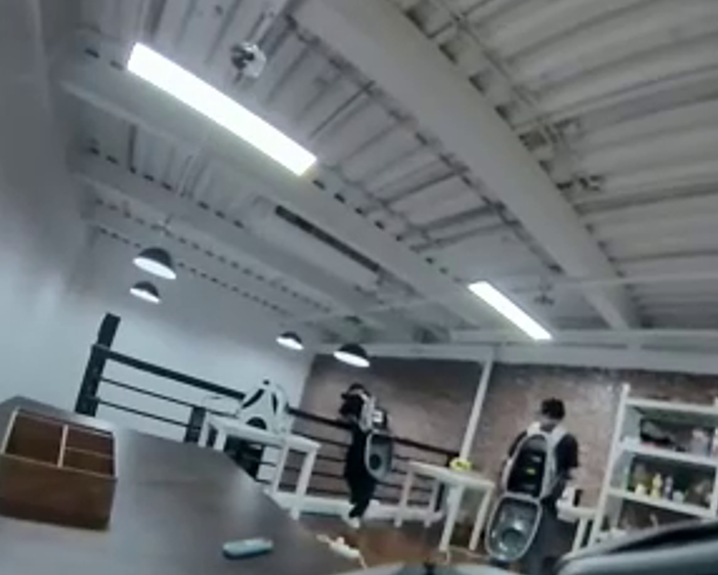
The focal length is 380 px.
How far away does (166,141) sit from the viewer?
3.620 meters

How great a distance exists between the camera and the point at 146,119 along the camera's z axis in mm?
2857

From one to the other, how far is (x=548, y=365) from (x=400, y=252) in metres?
2.346

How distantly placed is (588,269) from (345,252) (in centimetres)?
246.5

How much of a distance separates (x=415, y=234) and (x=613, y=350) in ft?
8.600

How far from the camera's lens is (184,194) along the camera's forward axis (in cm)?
457.9

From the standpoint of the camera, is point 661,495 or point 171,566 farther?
point 661,495

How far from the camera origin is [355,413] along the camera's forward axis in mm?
3588

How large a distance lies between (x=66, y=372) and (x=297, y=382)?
3555mm

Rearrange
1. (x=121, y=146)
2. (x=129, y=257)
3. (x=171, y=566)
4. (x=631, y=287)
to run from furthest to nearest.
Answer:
1. (x=129, y=257)
2. (x=121, y=146)
3. (x=631, y=287)
4. (x=171, y=566)

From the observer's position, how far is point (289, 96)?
2679 mm

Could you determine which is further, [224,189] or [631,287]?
[224,189]

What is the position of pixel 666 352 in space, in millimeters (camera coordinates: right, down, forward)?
(3269, 537, 3227)

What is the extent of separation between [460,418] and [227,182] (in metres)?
4.030

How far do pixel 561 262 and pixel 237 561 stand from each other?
2.970m

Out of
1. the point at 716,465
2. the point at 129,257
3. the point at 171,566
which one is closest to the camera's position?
the point at 171,566

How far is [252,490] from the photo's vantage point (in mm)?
929

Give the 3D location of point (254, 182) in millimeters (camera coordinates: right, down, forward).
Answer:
(-881, -906, 3290)

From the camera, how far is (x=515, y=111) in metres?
2.120

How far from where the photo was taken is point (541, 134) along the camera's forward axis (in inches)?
85.92

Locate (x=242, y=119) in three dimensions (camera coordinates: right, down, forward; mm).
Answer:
(-641, -932, 2087)

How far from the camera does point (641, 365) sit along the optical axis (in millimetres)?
3383

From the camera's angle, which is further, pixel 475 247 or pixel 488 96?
pixel 475 247
